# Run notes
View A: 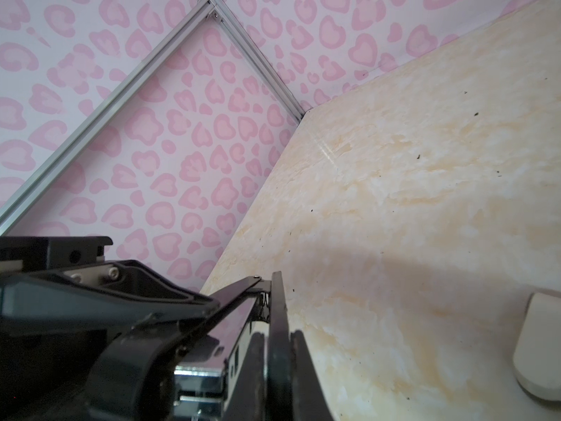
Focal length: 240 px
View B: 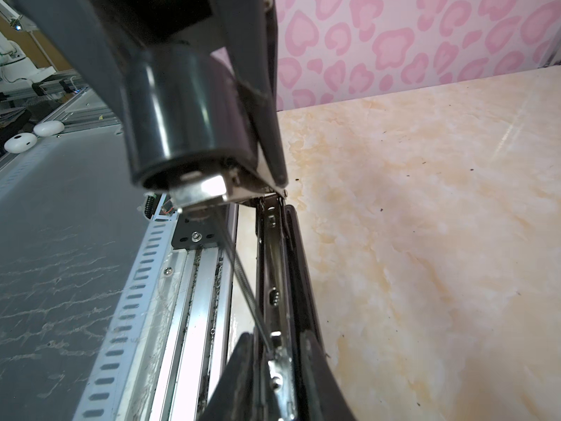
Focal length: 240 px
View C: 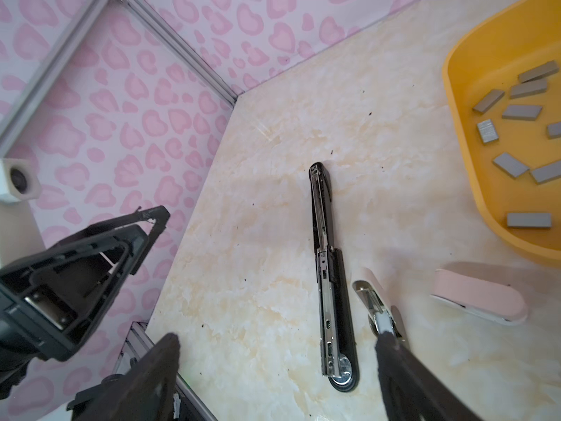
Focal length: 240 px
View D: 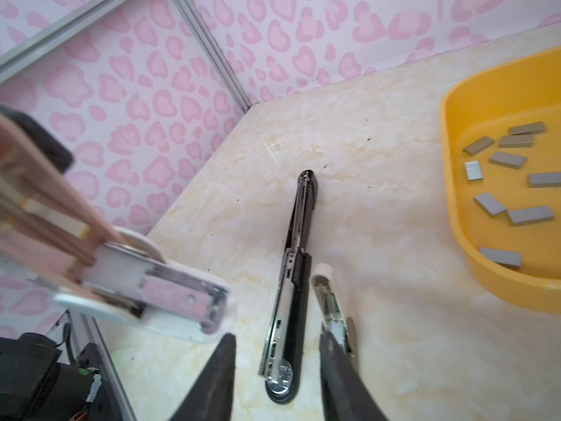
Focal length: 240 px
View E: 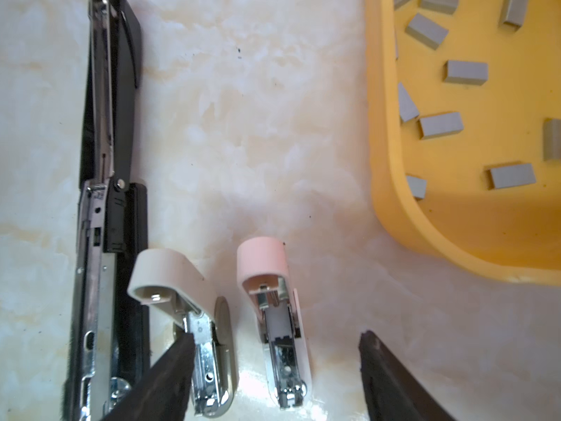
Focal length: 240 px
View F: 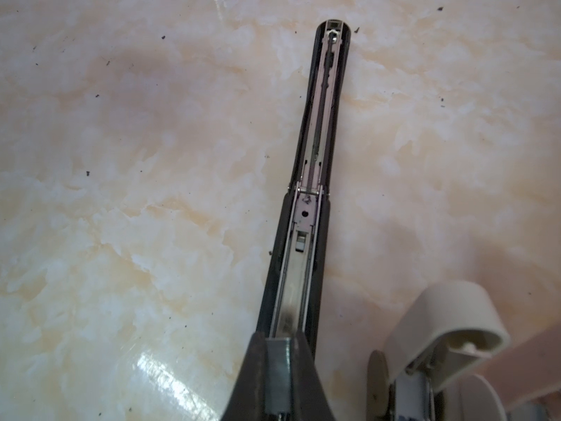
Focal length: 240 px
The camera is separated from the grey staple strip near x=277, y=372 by 0.078 meters.
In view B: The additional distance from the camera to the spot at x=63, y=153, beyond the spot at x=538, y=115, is 0.115 meters.
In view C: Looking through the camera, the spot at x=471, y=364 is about 0.209 meters away.
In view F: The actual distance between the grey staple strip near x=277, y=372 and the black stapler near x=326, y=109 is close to 0.145 meters.
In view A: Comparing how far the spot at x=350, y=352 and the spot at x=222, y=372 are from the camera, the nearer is the spot at x=222, y=372.
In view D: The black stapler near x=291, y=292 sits 0.271 meters from the camera.
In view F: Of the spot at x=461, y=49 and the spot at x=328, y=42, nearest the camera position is the spot at x=328, y=42.
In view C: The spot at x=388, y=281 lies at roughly 0.277 meters from the camera.
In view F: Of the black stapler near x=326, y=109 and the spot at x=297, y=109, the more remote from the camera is the spot at x=297, y=109.
